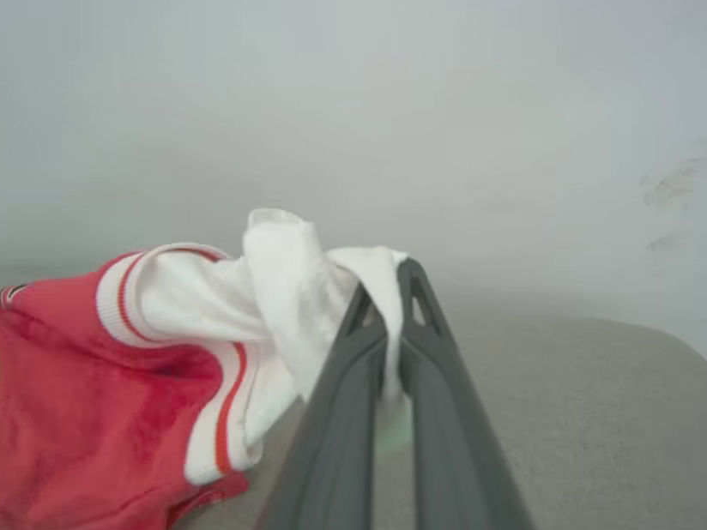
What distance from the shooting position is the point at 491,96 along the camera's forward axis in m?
0.455

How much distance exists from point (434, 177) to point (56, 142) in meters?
0.525

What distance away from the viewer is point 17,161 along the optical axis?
24.84 inches

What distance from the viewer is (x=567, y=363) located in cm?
40.6

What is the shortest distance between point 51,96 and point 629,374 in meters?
0.759

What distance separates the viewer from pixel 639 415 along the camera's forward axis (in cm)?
35.6

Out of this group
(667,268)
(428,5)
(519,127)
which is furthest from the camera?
(667,268)

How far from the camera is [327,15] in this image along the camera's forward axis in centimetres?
43.8

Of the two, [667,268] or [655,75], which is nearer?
[655,75]

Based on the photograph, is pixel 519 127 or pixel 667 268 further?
pixel 667 268

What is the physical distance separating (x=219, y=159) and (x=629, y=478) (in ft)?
1.844

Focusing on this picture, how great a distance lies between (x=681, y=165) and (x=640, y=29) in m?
0.172

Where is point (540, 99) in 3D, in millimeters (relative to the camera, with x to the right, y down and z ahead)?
(209, -186, 446)

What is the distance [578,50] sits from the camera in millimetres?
409

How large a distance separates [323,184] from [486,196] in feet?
0.704

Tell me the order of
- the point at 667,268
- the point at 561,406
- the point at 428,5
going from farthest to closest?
the point at 667,268, the point at 428,5, the point at 561,406

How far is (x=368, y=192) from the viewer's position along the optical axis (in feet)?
1.822

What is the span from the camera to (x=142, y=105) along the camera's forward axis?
0.540m

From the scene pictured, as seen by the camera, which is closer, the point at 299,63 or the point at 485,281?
the point at 299,63

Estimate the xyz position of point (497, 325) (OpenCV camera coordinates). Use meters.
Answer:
(0.159, 0.067, 0.456)

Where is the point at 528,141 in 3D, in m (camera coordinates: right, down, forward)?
(0.206, -0.147, 0.476)

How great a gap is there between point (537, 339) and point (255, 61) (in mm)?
443

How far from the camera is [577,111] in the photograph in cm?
44.5
